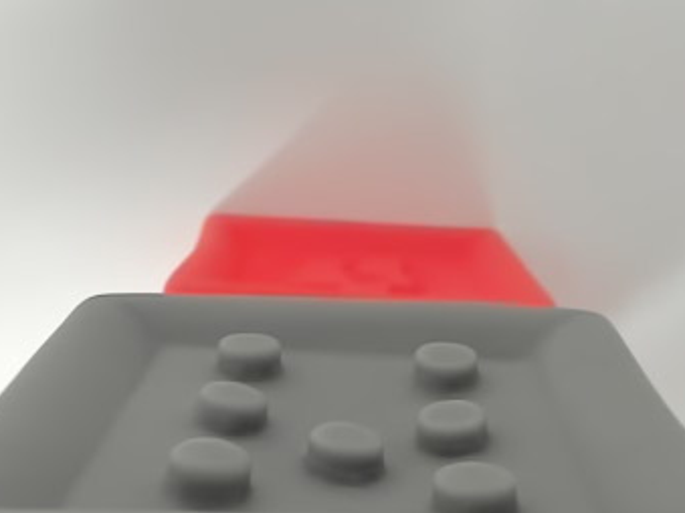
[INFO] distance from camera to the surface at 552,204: 7.3 inches
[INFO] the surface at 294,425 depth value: 3.4 inches
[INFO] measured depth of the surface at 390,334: 4.0 inches
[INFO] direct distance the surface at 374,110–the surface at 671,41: 2.0 inches
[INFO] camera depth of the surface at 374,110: 7.2 inches
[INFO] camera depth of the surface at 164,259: 7.5 inches
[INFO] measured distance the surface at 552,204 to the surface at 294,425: 4.4 inches
